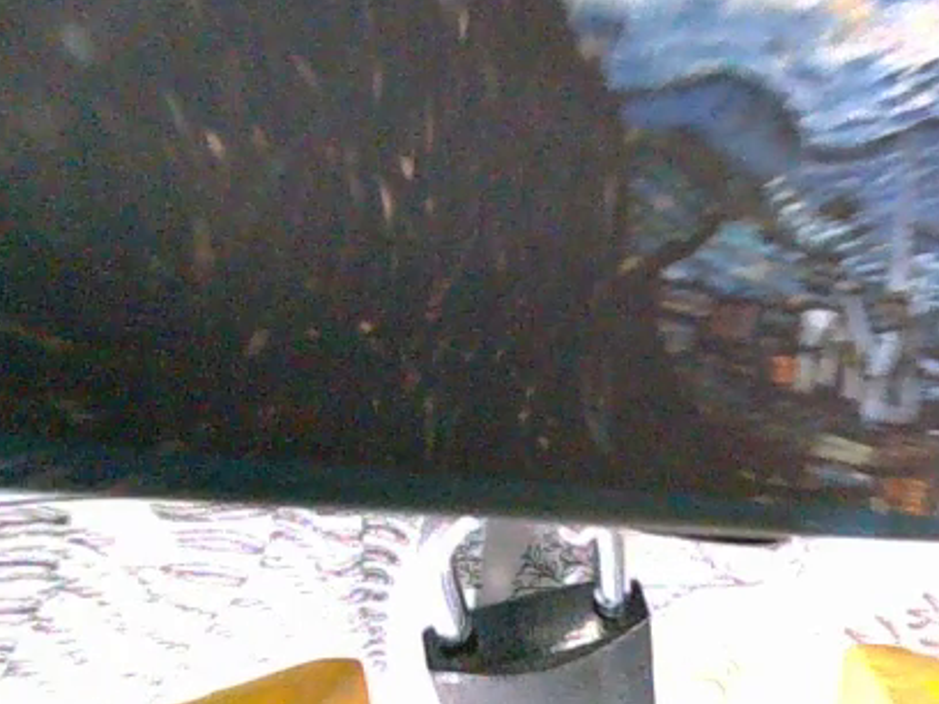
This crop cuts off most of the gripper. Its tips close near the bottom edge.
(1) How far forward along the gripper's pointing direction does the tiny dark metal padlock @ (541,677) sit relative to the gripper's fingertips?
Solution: 26 millimetres.
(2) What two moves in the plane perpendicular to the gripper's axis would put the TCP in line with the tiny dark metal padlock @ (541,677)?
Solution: Left 8 millimetres and down 23 millimetres.
